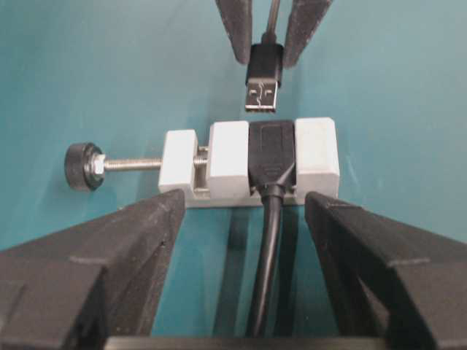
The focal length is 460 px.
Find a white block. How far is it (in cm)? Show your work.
Location: (228, 157)
Edges: (227, 122), (228, 198)
Size in the image = √((228 − 227)² + (198 − 122)²) = 76 px
Actual size ≈ 2.7 cm
Distance from the camera = focal length × actual size ÷ size in the image = 460 × 2.7 ÷ 76 = 16.3 cm
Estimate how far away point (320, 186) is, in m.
0.150
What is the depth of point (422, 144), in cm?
17.5
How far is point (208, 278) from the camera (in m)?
0.158
